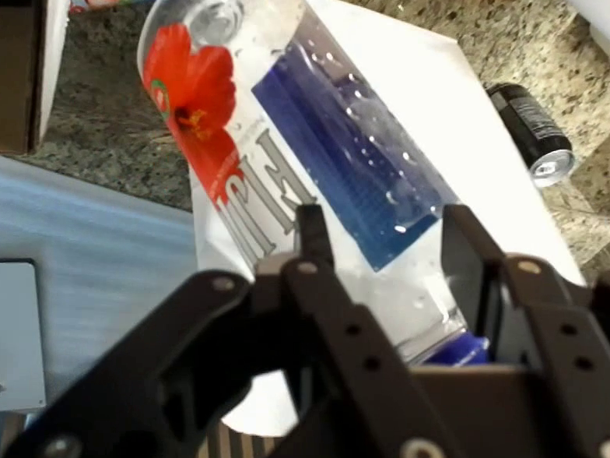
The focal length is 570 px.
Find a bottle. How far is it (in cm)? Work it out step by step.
Pixel: (292, 139)
Endpoints: (225, 224), (381, 102)
Apparent size = √((381 - 225)² + (224 - 102)²) = 198 px
Physical size ≈ 6.7 cm
Depth = focal length · physical size / apparent size = 570 · 6.7 / 198 = 19.3 cm
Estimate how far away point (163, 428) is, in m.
0.084
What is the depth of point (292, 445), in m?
0.082
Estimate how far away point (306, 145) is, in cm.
17.9
